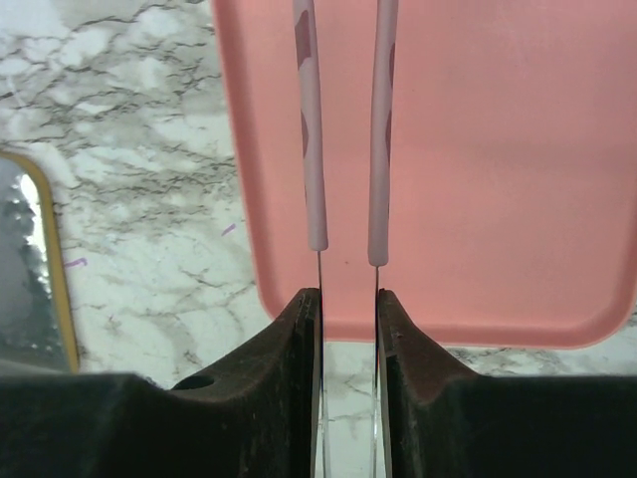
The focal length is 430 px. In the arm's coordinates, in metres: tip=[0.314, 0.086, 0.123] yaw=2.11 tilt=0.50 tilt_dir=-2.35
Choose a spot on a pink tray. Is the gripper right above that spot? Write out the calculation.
Pink tray: pixel (543, 82)
Spot straight below the gripper: (382, 203)
Gap right in the picture ≈ 0.080 m
Gap up in the picture ≈ 0.065 m
Picture right, in the arm's axes = (cos(yaw), sin(yaw)) = (cos(2.11), sin(2.11)) = (-0.513, 0.858)
Picture up, in the arm's axes = (-sin(yaw), cos(yaw)) = (-0.858, -0.513)
Move = gap right × picture right + gap up × picture up = 0.080 × (-0.513, 0.858) + 0.065 × (-0.858, -0.513) = (-0.097, 0.035) m
New position = tip + move = (0.314, 0.086) + (-0.097, 0.035) = (0.217, 0.121) m
Distance to move = √((-0.097)² + 0.035²) = 0.103 m
Lined up (within 0.02 m)? 0.103 ≥ 0.02, so no
